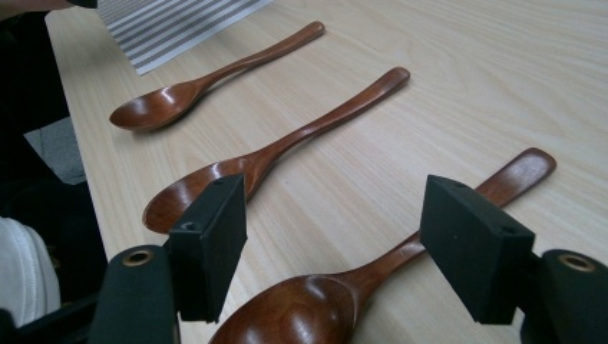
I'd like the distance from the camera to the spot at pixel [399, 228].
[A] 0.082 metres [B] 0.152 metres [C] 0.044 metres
[B]
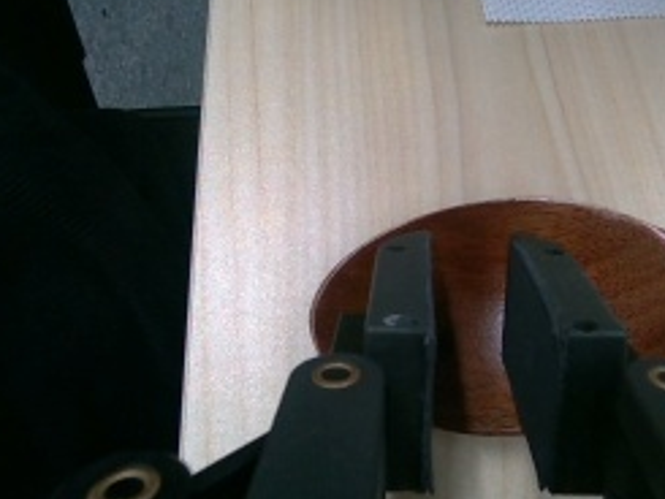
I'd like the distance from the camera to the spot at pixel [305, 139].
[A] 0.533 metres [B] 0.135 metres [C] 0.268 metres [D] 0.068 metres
[B]
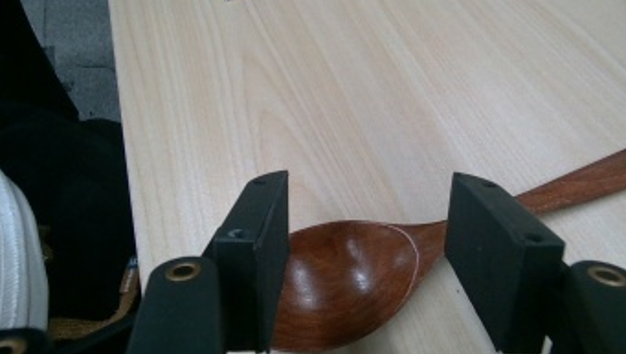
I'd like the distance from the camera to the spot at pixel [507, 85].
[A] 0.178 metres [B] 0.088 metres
[A]
